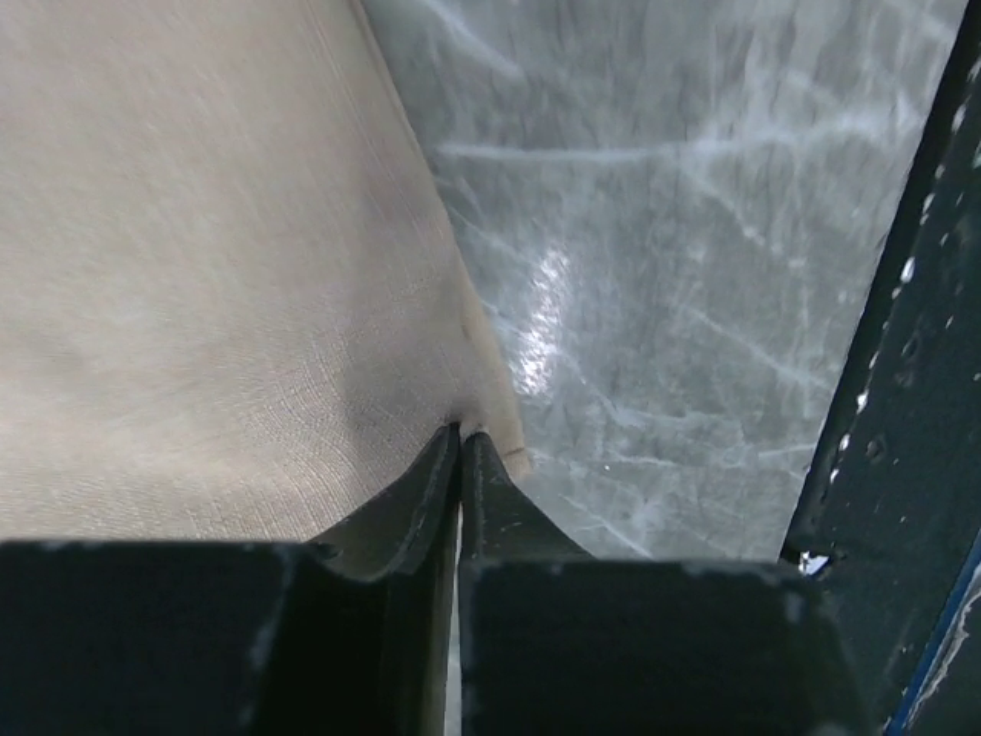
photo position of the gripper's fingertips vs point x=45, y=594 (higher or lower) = Higher.
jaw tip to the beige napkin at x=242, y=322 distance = 0.060 metres.
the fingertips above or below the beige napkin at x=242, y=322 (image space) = Below.
